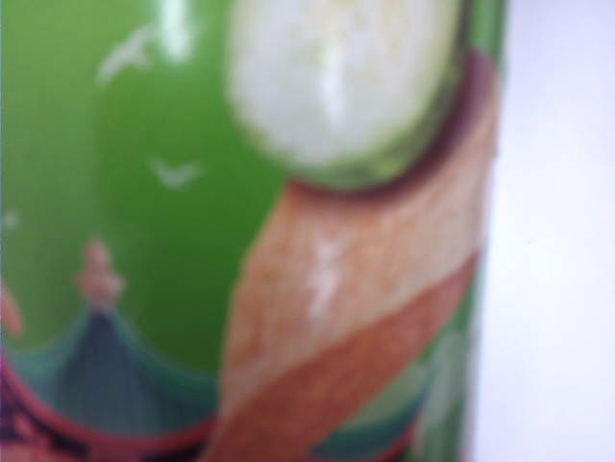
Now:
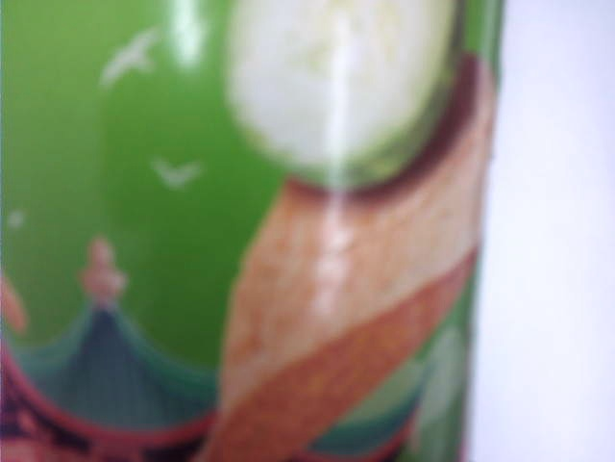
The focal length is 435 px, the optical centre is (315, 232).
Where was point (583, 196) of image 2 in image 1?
out of view
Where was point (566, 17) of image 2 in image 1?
out of view
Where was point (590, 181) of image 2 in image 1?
out of view
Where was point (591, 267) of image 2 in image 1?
out of view
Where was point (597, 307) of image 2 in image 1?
out of view
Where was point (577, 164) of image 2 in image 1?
out of view
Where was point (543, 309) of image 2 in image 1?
out of view
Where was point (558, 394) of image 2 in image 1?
out of view
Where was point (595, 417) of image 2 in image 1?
out of view
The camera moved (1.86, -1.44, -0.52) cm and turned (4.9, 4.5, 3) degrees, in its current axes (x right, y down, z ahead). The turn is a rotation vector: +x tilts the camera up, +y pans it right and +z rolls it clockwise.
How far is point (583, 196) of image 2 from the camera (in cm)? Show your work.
Same point in image 1: out of view, so can't triangulate
Estimated depth ≈ 27.3 cm
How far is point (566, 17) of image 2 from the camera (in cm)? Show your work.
Same point in image 1: out of view, so can't triangulate
Estimated depth ≈ 29.5 cm
